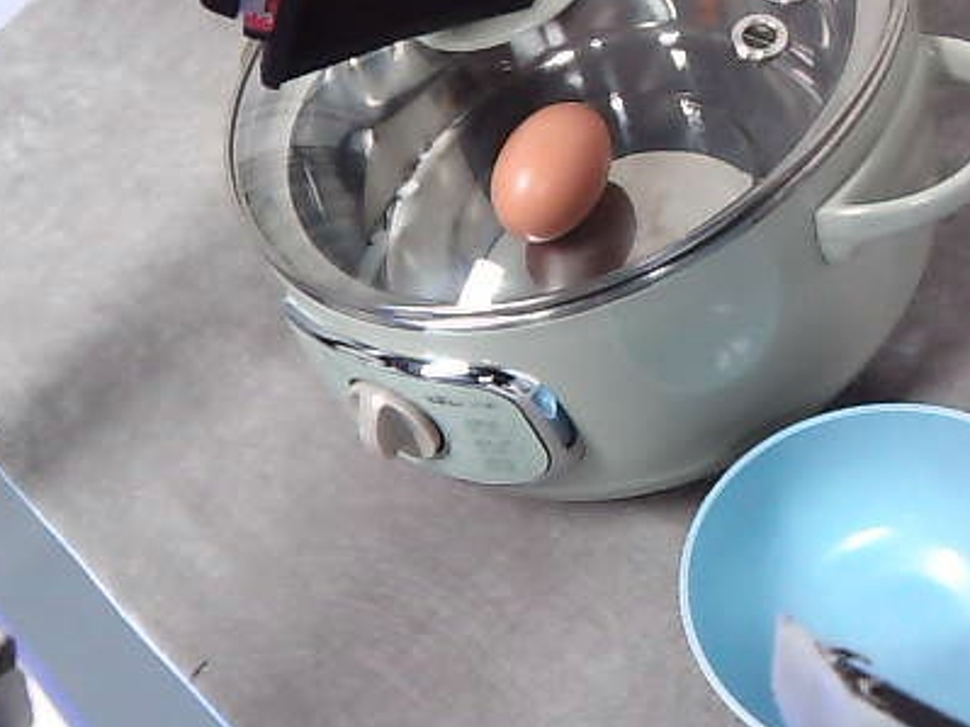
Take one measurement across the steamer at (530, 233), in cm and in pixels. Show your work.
True size ≈ 21.6 cm
Edges: (310, 355), (914, 21)
Apparent size = sqrt((914 - 310)^2 + (355 - 21)^2) = 690 px
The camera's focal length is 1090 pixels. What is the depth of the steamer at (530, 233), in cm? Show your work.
Distance = focal length * true size / apparent size = 1090 * 21.6 / 690 = 34.1 cm
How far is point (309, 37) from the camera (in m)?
0.361
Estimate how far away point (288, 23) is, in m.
0.352
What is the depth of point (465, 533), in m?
0.456
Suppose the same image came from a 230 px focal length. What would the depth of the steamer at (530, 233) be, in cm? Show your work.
Distance = focal length * true size / apparent size = 230 * 21.6 / 690 = 7.2 cm
